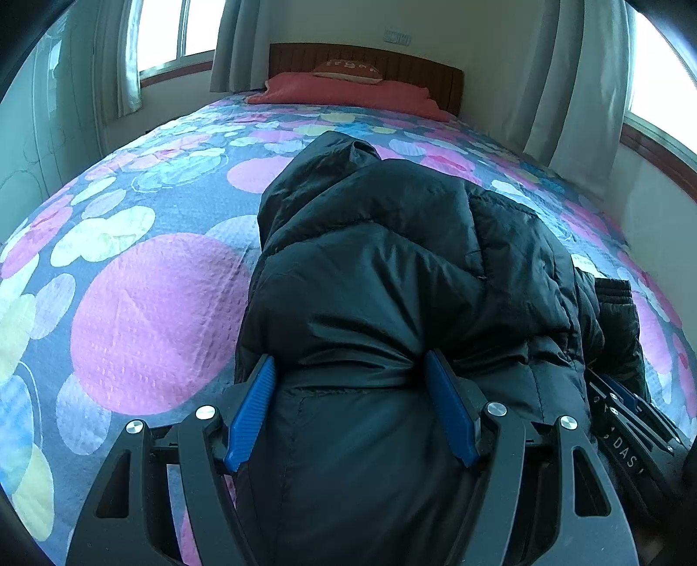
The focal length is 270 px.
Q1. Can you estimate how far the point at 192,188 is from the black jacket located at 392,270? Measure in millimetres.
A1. 301 mm.

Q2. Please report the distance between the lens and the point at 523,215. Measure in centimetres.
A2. 11.8 cm.

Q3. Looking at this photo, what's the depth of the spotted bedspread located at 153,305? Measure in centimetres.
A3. 15.4 cm.

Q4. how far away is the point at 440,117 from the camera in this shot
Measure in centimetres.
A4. 102.6 cm.

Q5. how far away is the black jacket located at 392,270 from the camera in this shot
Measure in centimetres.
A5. 10.8 cm.

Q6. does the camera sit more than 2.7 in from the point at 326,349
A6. Yep.

